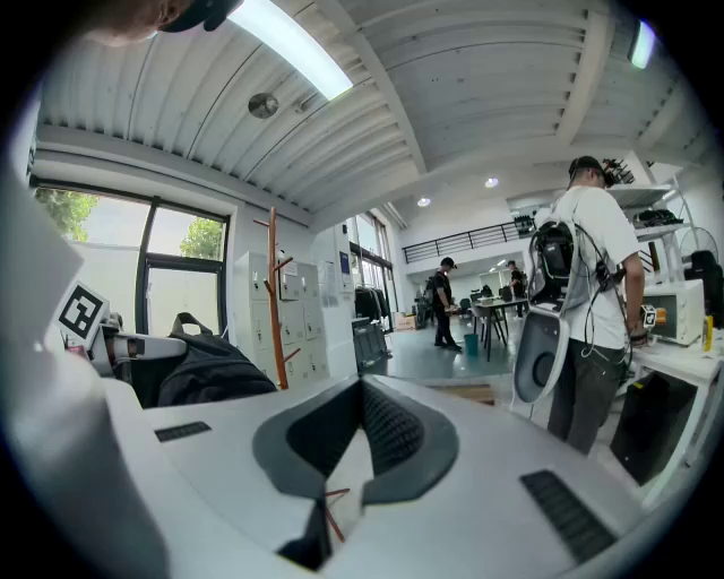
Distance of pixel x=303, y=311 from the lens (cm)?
184.3 cm
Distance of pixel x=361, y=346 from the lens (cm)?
271.1 cm
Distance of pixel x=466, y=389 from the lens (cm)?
150.7 cm
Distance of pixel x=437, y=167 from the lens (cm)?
169.2 cm
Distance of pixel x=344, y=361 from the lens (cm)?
224.2 cm
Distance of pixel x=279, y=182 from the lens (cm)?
183.8 cm
